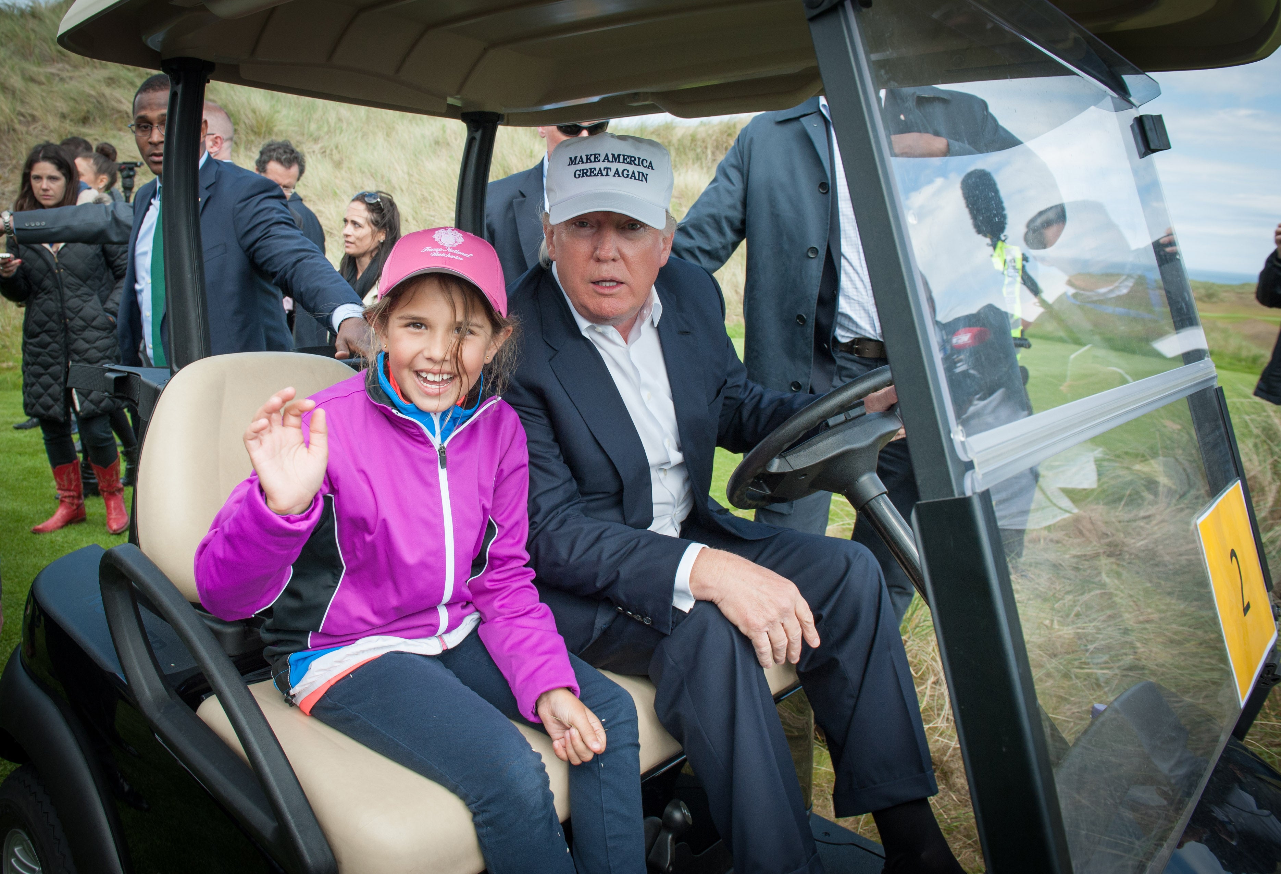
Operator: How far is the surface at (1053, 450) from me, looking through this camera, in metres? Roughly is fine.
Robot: Roughly 1.26 metres from the viewpoint.
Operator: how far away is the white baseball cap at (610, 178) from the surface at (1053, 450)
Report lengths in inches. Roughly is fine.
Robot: The distance is about 37 inches.
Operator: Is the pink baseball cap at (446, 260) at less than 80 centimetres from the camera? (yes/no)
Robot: no
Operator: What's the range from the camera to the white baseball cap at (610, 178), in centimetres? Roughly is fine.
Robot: Looks like 190 centimetres.
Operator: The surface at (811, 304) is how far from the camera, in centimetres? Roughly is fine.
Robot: 263 centimetres or so.
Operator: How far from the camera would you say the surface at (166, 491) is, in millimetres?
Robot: Estimated at 1675 millimetres.
